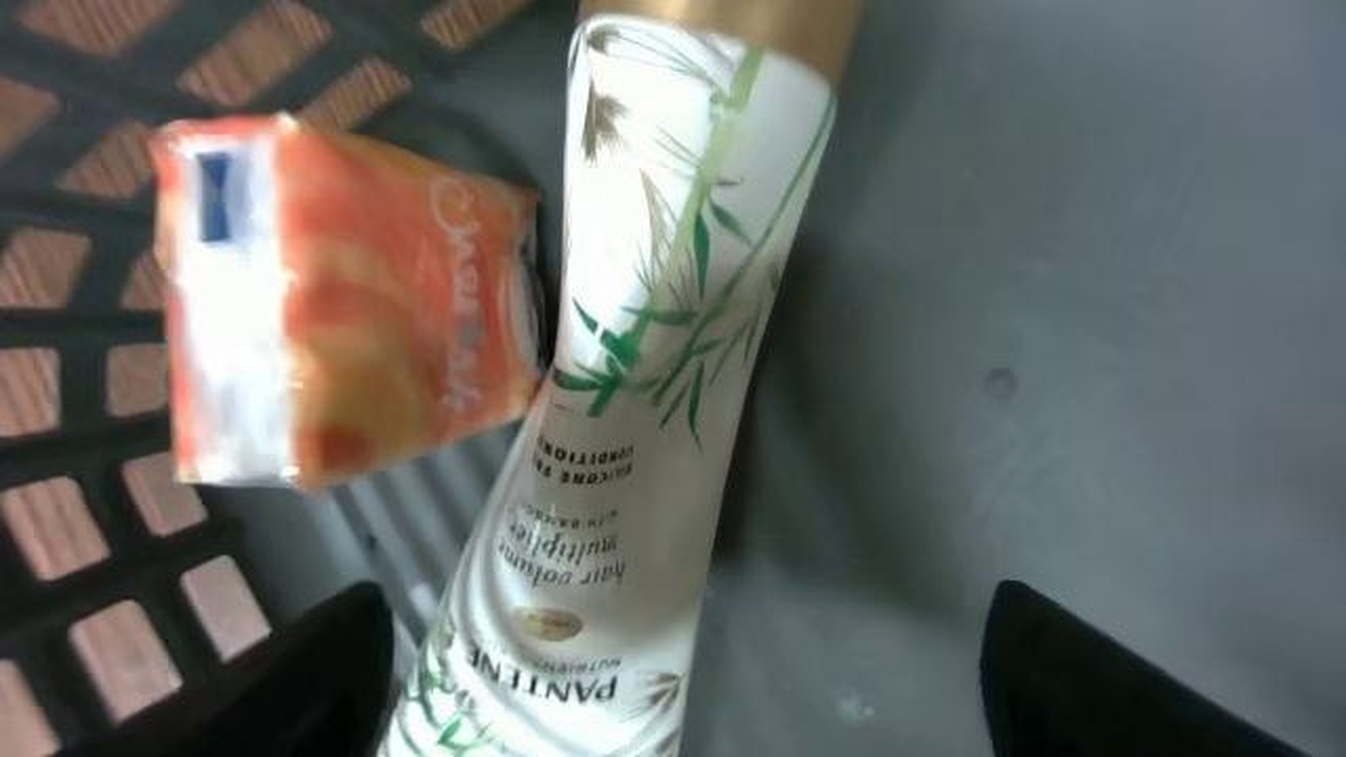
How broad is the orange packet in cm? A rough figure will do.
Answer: It measures about 7 cm.
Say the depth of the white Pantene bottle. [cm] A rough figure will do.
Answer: It's roughly 12 cm from the lens.
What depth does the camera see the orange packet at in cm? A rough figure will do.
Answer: Looks like 10 cm.
